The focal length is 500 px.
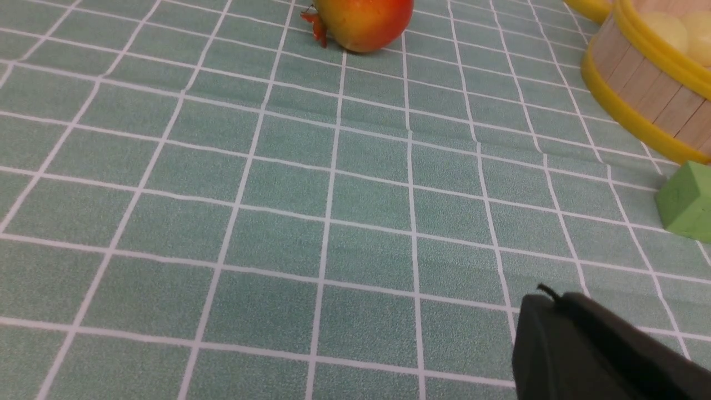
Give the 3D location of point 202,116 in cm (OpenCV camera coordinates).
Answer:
(-9.1, -5.2, 29.3)

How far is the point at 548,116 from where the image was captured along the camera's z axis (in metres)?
0.382

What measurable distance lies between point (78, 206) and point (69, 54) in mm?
125

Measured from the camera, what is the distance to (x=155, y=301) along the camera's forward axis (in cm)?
20.9

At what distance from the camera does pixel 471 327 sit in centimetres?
23.6

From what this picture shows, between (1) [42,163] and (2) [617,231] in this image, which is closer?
(1) [42,163]

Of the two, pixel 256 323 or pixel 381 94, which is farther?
pixel 381 94

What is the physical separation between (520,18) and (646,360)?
1.565 ft

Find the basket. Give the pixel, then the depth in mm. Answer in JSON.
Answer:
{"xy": [638, 88], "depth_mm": 384}

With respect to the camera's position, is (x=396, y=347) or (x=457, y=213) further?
(x=457, y=213)

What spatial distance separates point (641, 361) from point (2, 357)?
20.4 cm

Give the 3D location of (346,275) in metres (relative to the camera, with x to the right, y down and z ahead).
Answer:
(-0.006, 0.033, 0.240)

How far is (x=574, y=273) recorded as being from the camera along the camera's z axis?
0.903ft

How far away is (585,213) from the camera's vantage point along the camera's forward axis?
31.2 centimetres

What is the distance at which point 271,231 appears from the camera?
0.810 ft

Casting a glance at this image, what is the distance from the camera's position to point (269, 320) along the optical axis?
0.705ft

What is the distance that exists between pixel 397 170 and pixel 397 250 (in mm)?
61

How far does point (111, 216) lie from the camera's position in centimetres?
23.2
